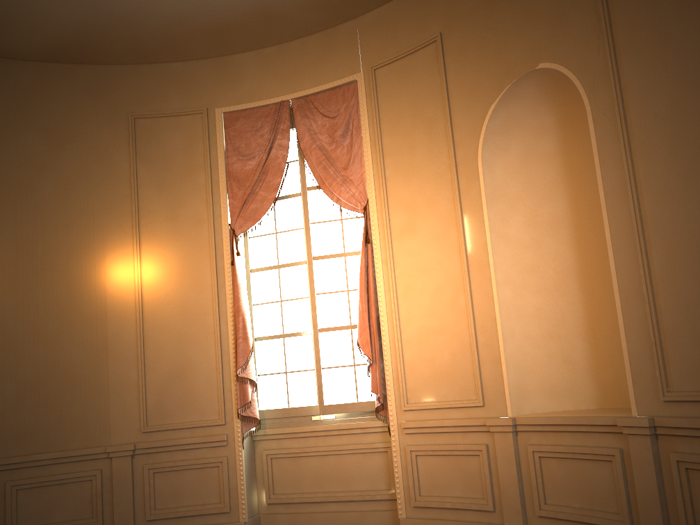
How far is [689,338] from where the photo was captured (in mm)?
2993

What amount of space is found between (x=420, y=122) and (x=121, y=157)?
2.70 m

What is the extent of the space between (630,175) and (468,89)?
5.18 feet

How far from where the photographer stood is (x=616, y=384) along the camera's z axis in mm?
3934

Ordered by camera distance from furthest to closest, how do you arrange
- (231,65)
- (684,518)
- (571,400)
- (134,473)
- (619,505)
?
(231,65), (134,473), (571,400), (619,505), (684,518)

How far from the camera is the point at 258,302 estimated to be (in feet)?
18.3

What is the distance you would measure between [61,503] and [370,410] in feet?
8.46

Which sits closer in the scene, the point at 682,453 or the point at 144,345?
the point at 682,453

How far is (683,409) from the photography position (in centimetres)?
302

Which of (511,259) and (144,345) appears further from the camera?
(144,345)

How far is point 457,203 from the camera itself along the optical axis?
4.51 meters

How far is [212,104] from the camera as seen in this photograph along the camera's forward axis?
18.8 feet

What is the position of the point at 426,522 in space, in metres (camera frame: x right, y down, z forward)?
(0.56, 1.91, 4.41)

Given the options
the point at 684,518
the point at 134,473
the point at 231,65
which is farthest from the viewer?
the point at 231,65

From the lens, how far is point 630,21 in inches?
133

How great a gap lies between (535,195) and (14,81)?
451 cm

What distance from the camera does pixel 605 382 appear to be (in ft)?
13.2

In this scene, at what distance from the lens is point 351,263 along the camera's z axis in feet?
17.3

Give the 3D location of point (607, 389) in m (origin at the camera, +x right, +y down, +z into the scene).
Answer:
(1.72, 0.84, 3.99)

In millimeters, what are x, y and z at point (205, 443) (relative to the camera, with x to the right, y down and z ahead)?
(-1206, 1516, 5143)

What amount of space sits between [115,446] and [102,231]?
1829 millimetres

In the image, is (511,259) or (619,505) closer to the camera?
(619,505)

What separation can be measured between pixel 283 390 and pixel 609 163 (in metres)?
3.25
